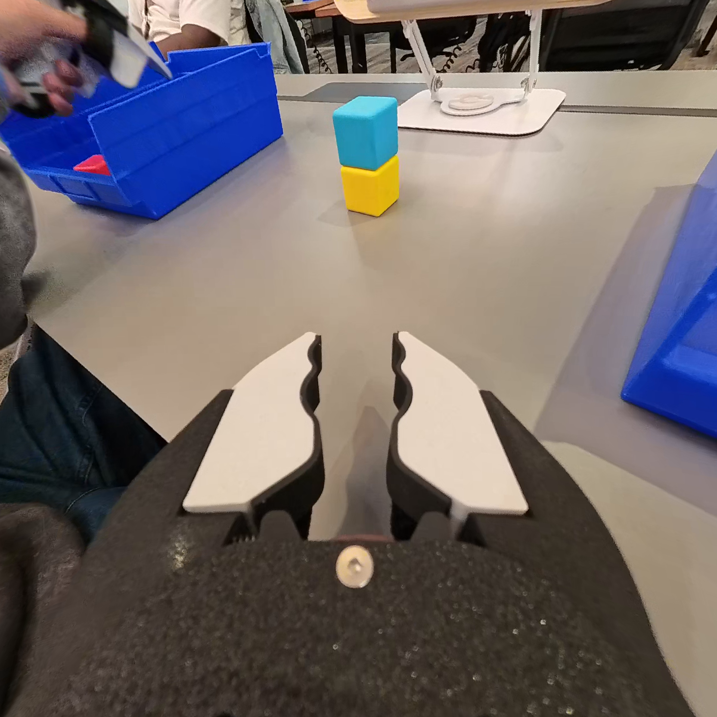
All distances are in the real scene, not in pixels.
Quick check: how far is the spot at pixel (255, 504) from the spot at pixel (6, 29)?
471 millimetres

How much distance separates the camera from the spot at pixel (505, 273)?
231 millimetres

Is the gap between the camera and the spot at pixel (6, 29) smaller than 200 millimetres?
no

What distance separates the spot at pixel (34, 78) from the camera?
301 millimetres

